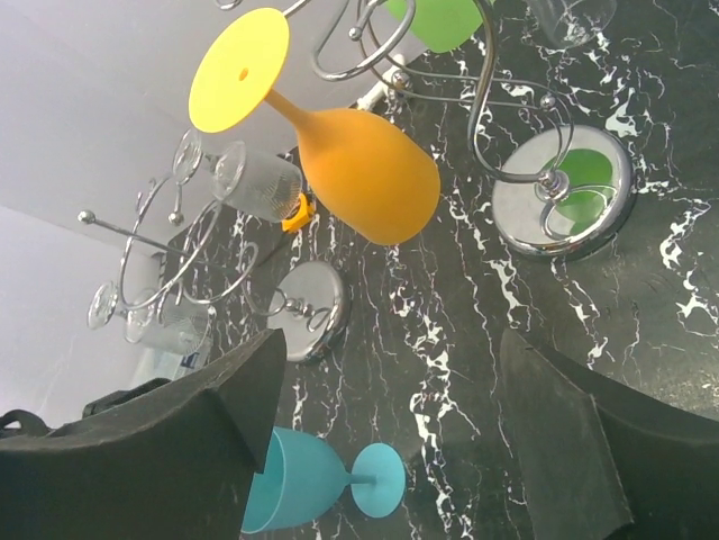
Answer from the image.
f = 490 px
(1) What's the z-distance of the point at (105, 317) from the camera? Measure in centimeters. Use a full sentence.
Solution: Looking through the camera, the point at (105, 317) is about 53.3 cm away.
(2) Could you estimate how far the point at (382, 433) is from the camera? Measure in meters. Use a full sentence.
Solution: The distance between the lens and the point at (382, 433) is 0.540 m.
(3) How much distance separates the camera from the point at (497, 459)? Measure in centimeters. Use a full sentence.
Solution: The point at (497, 459) has a depth from the camera of 44.3 cm.
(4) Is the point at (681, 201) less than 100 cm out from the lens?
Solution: Yes.
